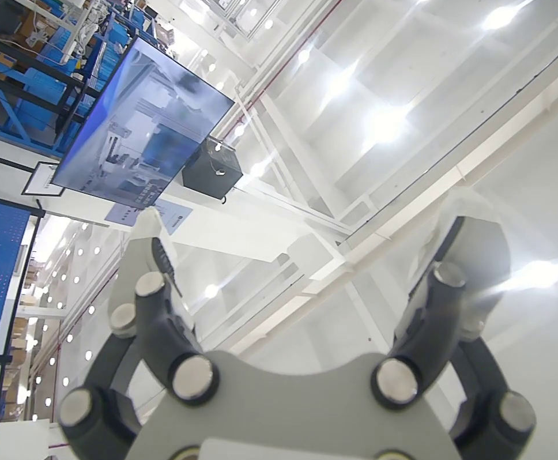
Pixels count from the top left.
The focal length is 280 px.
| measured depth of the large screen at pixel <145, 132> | 2017 mm. |
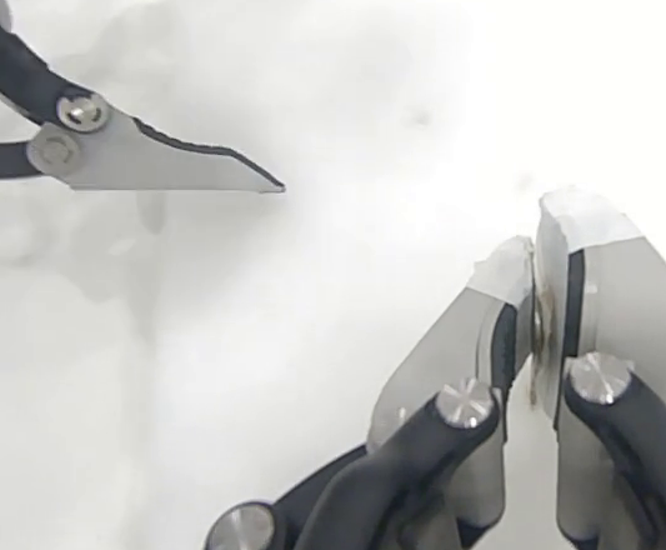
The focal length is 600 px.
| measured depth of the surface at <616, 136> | 181 mm. |
